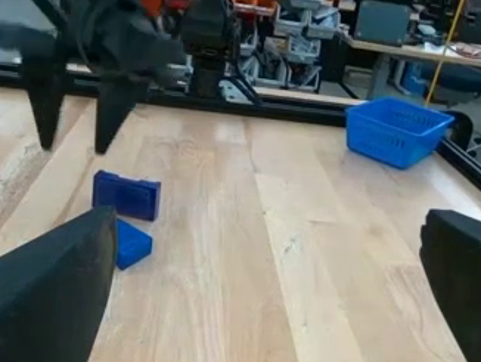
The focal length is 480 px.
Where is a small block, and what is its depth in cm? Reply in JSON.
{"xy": [132, 194], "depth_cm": 43.7}
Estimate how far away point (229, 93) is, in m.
0.786
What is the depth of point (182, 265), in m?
0.391
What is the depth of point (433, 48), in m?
2.139
